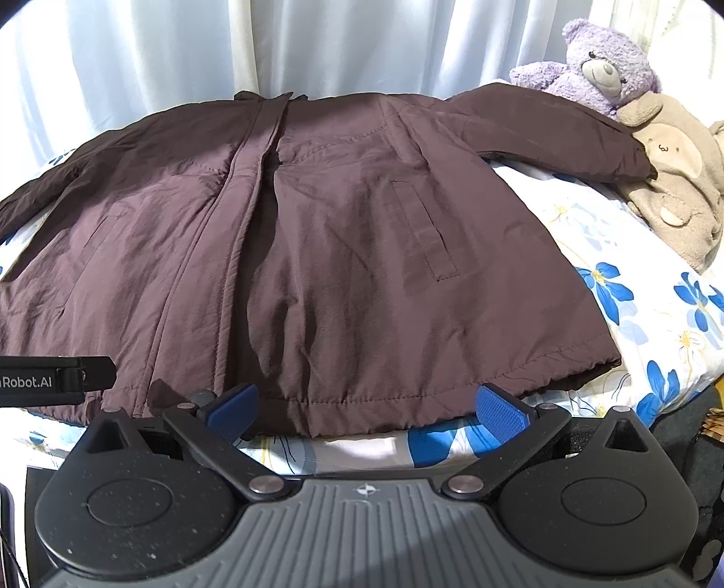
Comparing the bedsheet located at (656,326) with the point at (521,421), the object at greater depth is the bedsheet located at (656,326).
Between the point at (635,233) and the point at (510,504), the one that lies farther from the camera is the point at (635,233).
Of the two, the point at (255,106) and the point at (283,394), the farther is the point at (255,106).
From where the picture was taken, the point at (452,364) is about 19.7 cm away.
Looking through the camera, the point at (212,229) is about 27.5 cm away.
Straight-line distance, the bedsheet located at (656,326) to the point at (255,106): 63.5 cm.
